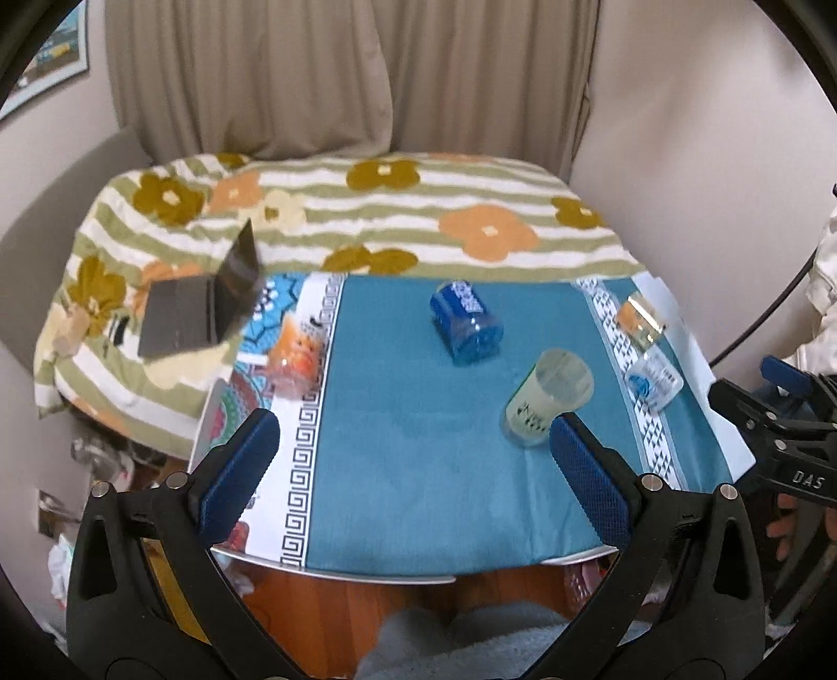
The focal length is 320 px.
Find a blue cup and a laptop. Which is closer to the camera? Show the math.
Blue cup: pixel (466, 322), depth ≈ 37.1 cm
Laptop: pixel (204, 306), depth ≈ 69.8 cm
Comparison: 37.1 < 69.8
Closer to the camera: blue cup
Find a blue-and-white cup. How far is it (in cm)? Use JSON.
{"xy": [654, 380], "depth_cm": 33.6}
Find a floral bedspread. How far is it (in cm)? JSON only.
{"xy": [366, 210], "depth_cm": 95.2}
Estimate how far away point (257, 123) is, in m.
1.15
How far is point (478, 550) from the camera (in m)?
0.26
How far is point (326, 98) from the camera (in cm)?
106.7
